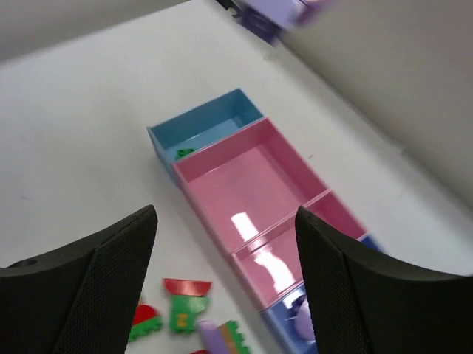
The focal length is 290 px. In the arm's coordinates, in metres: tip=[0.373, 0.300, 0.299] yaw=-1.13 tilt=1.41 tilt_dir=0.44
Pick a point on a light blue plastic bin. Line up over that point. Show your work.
Light blue plastic bin: at (220, 117)
Spot straight below the gripper: (229, 296)
Error right in the picture ≈ -0.021 m
Error up in the picture ≈ 0.295 m
Picture right, in the arm's axes = (cos(yaw), sin(yaw)) = (cos(-1.13), sin(-1.13)) = (0.427, -0.904)
Picture up, in the arm's axes = (-sin(yaw), cos(yaw)) = (0.904, 0.427)
Move = error right * picture right + error up * picture up = -0.021 * (0.427, -0.904) + 0.295 * (0.904, 0.427) = (0.258, 0.145) m
Target = tip + move = (0.373, 0.300) + (0.258, 0.145) = (0.631, 0.445) m
Distance to move = sqrt(0.258^2 + 0.145^2) = 0.296 m
Lined up before moving (within 0.02 m)? 0.296 >= 0.02, so no
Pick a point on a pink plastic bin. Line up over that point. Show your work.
Pink plastic bin: at (244, 184)
Spot straight below the gripper: (229, 296)
Error right in the picture ≈ 0.021 m
Error up in the picture ≈ 0.173 m
Picture right, in the arm's axes = (cos(yaw), sin(yaw)) = (cos(-1.13), sin(-1.13)) = (0.427, -0.904)
Picture up, in the arm's axes = (-sin(yaw), cos(yaw)) = (0.904, 0.427)
Move = error right * picture right + error up * picture up = 0.021 * (0.427, -0.904) + 0.173 * (0.904, 0.427) = (0.165, 0.055) m
Target = tip + move = (0.373, 0.300) + (0.165, 0.055) = (0.538, 0.355) m
Distance to move = sqrt(0.165^2 + 0.055^2) = 0.174 m
Lined up before moving (within 0.02 m)? 0.174 >= 0.02, so no
